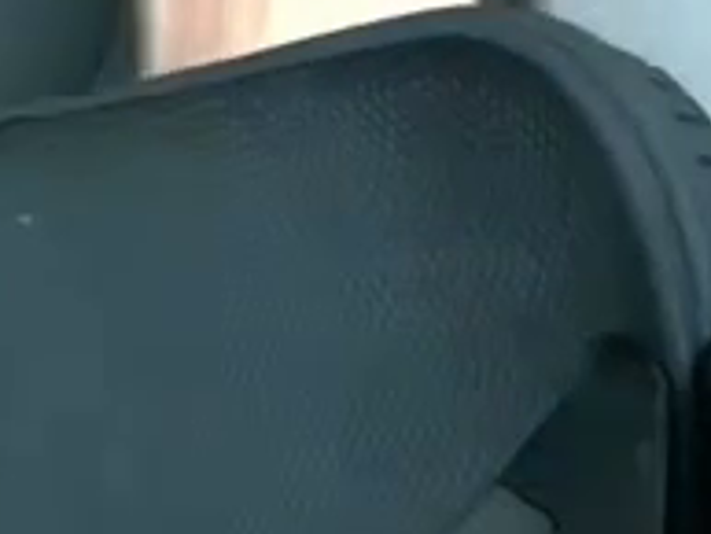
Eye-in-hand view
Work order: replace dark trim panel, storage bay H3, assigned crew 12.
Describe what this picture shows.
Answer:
It is a blurry close-up of a dark blue-grey object with a textured surface and a rounded, raised rim, with pale and light brown areas behind it.
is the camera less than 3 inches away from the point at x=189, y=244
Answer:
nope
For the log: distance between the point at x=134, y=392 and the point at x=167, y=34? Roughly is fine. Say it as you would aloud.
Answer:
seven inches
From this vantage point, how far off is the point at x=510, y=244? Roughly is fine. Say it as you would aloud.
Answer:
five inches
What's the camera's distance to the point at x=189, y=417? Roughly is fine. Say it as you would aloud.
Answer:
seven inches
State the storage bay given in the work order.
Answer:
Bay H3
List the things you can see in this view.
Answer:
A large dark textured surface with a raised curved rim, a darker angular piece at the lower right, and a blurry pale background at the top.
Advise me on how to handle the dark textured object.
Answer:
Grip it gently by its raised rim and avoid scraping the textured surface.
